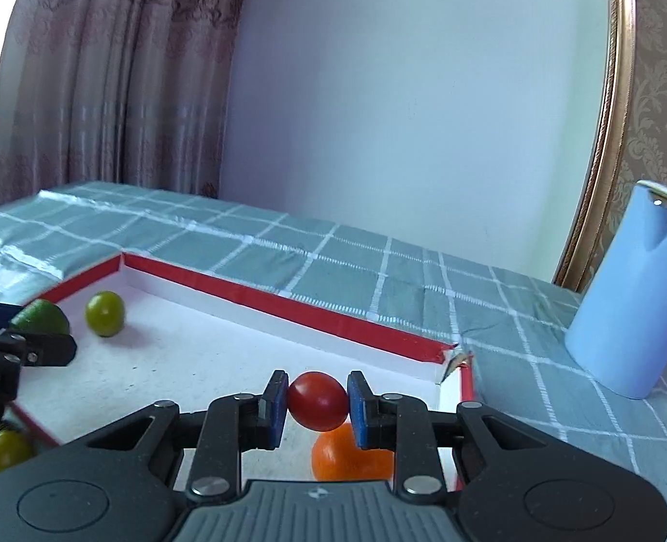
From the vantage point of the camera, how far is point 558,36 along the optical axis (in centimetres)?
70.8

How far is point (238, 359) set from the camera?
254 millimetres

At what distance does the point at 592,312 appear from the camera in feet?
1.141

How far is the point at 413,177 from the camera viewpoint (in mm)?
1036

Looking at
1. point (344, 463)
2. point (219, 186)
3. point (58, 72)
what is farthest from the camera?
point (219, 186)

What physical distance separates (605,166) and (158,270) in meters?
0.943

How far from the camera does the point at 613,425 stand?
0.245m

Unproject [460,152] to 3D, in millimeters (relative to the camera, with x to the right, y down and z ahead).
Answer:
(365, -343, 954)

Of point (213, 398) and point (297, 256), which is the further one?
point (297, 256)

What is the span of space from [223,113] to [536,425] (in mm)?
1363

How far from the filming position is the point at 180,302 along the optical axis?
303mm

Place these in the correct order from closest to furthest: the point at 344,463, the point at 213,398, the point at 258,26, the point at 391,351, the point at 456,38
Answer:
the point at 344,463 < the point at 213,398 < the point at 391,351 < the point at 456,38 < the point at 258,26

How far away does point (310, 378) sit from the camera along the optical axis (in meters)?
0.127

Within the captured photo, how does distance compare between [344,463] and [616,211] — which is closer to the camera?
[344,463]

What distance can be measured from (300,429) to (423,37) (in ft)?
3.562

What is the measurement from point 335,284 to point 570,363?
0.957 feet

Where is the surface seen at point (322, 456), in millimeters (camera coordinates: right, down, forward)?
(-5, 93, 166)

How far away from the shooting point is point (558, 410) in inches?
10.30

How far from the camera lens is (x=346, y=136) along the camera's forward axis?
1090mm

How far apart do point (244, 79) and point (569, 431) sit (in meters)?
1.359

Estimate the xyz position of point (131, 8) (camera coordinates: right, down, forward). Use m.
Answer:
(-0.567, -0.777, 0.716)

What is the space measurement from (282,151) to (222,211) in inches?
27.35
